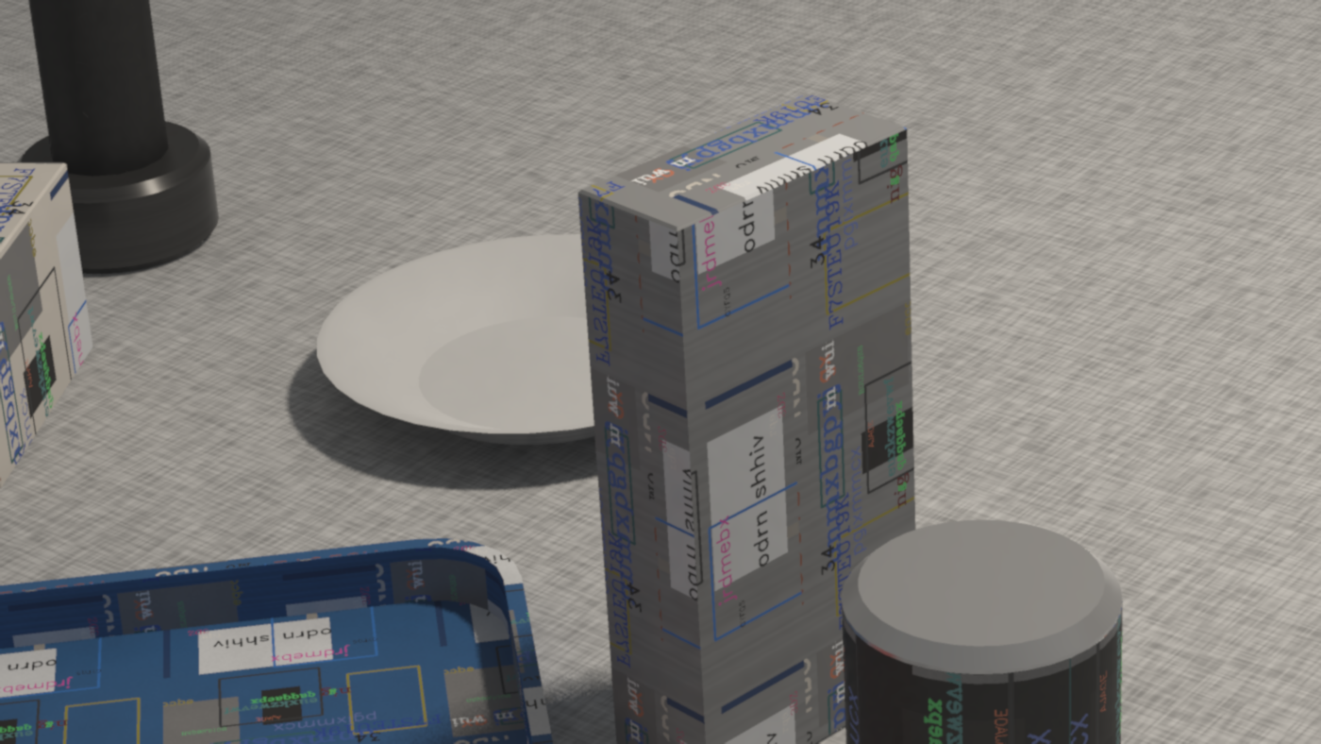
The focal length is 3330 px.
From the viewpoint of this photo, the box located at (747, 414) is 34.7 in away.
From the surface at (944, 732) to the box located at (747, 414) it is 5.6 in.
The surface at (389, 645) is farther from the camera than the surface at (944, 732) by 9.2 in.
